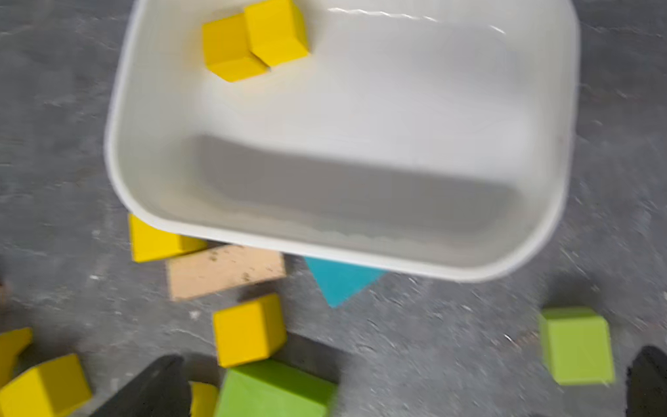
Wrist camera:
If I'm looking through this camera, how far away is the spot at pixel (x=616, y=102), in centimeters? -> 25.2 cm, roughly.
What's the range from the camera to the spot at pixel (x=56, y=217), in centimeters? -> Looks like 34.8 cm.
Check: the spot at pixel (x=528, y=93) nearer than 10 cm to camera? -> No.
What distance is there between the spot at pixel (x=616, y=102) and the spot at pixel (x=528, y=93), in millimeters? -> roughly 57 mm
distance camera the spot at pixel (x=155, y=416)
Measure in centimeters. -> Approximately 9.8 cm.
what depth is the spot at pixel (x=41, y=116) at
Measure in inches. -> Somewhere near 14.0 in.
